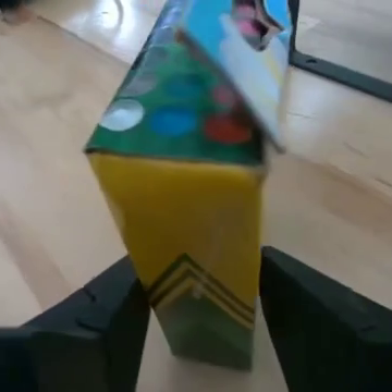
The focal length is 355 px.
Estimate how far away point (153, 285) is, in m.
0.08
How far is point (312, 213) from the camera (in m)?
0.16
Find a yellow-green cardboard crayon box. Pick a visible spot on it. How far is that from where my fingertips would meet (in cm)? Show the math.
Where the fingertips would meet: pixel (213, 258), depth: about 10.9 cm
Yellow-green cardboard crayon box: pixel (193, 186), depth: about 5.7 cm
Ahead = object depth - fingertip depth = 5.7 - 10.9 = -5.2 cm
Right of the fingertips: about -0.8 cm
Down from the fingertips: about -2.0 cm
Total distance = sqrt(ahead^2 + right^2 + down^2) = sqrt((-5.2)^2 + (-0.8)^2 + (-2.0)^2) = 5.6 cm
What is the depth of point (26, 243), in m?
0.17
